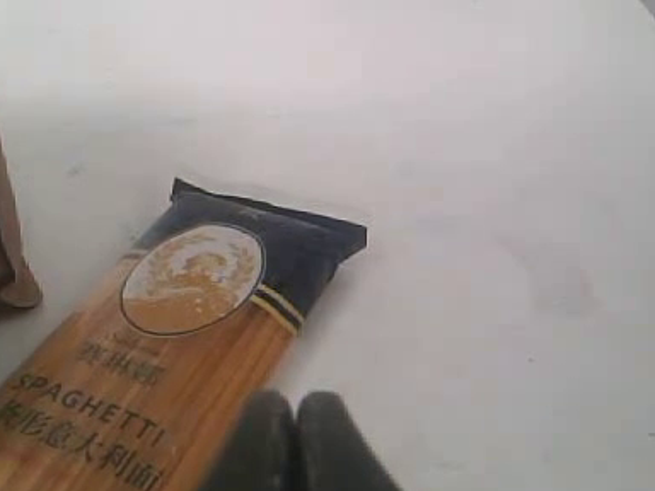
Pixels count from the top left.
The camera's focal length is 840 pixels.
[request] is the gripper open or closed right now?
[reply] It looks closed, with the two dark fingers right next to each other.
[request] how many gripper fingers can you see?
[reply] Two dark, blurry fingers are visible at the bottom edge.
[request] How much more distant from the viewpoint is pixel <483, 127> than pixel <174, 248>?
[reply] Roughly 146 millimeters.
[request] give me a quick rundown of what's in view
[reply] A spaghetti pack with a dark blue top and an oval emblem lies on a whitish surface at the lower left. Part of a brown object shows at the left edge, and two dark gripper fingers poke in from the bottom. The right side of the surface is mostly clear apart from some faint marks.
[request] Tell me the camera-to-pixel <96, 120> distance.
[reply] Roughly 500 millimeters.
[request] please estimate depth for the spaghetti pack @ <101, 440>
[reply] Roughly 281 millimeters.
